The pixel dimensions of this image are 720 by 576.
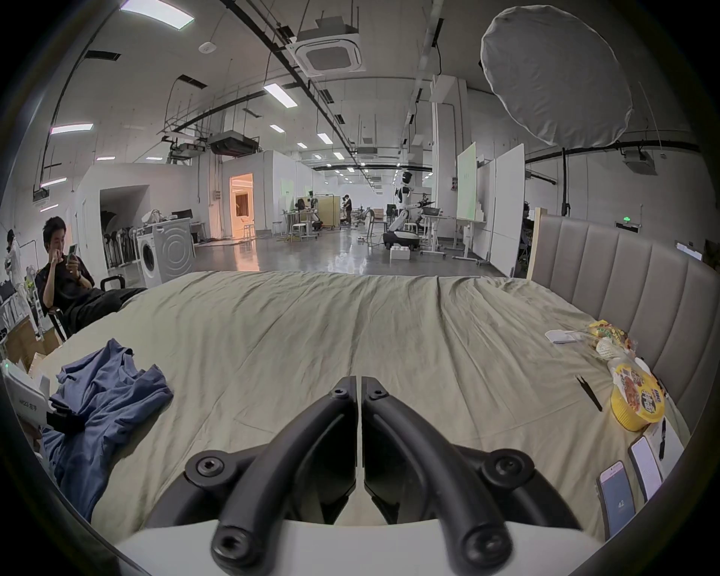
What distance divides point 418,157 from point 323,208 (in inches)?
149.33

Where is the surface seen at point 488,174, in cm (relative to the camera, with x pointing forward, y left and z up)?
(282.4, -215.9, 191.9)

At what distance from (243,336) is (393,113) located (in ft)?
26.79

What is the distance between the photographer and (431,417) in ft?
0.89

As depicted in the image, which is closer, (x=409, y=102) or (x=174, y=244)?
(x=174, y=244)

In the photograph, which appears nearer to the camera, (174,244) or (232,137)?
(174,244)

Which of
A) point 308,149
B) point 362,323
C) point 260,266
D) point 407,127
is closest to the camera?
point 362,323

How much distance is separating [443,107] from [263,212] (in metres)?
6.49

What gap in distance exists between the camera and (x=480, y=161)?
311.8 cm

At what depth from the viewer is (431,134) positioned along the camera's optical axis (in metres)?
5.44

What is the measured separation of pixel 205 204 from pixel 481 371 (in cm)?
832.8

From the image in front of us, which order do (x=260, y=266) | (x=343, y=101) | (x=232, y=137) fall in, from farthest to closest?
(x=343, y=101), (x=232, y=137), (x=260, y=266)

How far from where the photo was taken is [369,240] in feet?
17.23

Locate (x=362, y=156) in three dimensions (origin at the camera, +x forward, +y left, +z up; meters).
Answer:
(6.814, -0.088, 4.783)

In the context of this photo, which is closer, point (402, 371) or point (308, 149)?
point (402, 371)

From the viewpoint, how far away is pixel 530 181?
19.516 feet

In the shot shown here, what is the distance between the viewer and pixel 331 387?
331 mm

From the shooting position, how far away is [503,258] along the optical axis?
8.204ft

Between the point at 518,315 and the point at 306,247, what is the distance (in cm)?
459.3

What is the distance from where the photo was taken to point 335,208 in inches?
273.91

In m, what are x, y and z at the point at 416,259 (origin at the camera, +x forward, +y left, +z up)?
(3.477, -0.935, 0.481)

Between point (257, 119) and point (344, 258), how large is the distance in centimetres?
643.2

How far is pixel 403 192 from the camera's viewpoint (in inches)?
143.19
